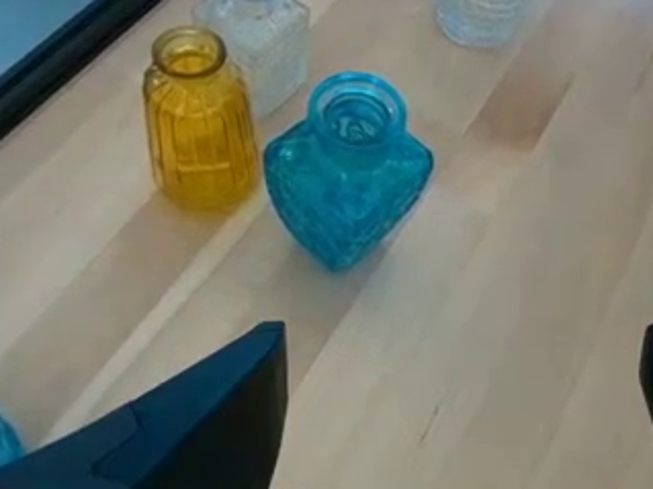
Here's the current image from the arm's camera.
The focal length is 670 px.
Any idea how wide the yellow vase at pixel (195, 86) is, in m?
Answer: 0.054
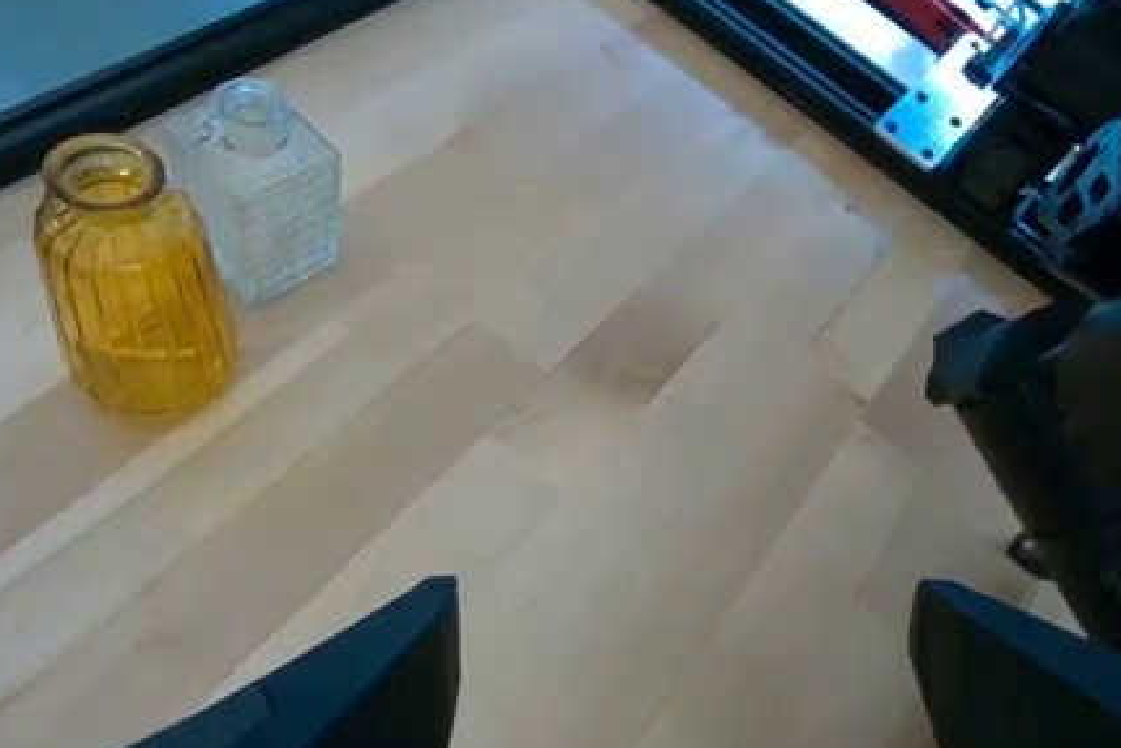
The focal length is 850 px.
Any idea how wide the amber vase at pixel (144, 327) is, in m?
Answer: 0.057
